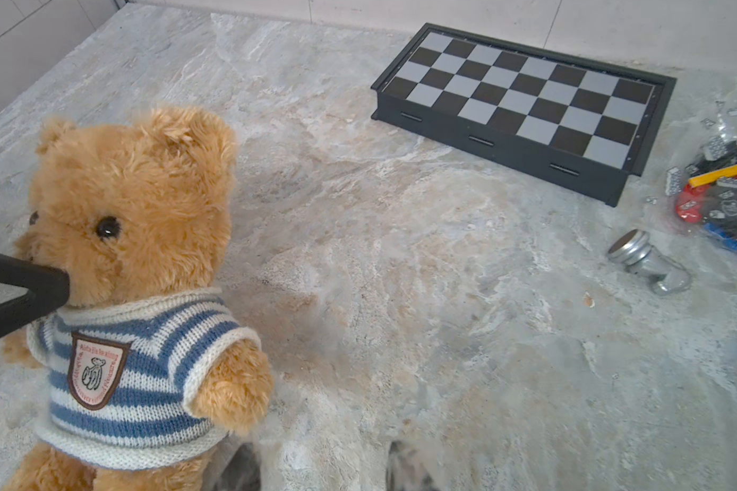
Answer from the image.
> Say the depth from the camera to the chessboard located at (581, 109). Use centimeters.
32.7 cm.
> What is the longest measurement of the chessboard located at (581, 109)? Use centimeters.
24.7 cm.
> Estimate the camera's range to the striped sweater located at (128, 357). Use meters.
0.192 m.
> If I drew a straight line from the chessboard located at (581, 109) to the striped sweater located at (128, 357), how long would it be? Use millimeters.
410 mm.
